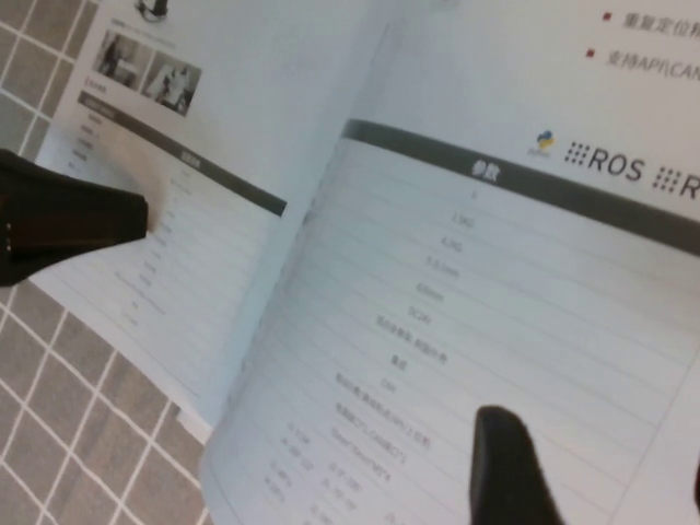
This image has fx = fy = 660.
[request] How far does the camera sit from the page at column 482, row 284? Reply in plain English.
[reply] The camera's distance to the page at column 482, row 284 comes out to 23.3cm.
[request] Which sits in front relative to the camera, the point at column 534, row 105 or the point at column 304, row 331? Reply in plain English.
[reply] Looking at the point at column 534, row 105 and the point at column 304, row 331, the camera sits closer to the point at column 534, row 105.
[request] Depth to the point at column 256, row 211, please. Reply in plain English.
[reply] The picture puts the point at column 256, row 211 at a depth of 32.2cm.
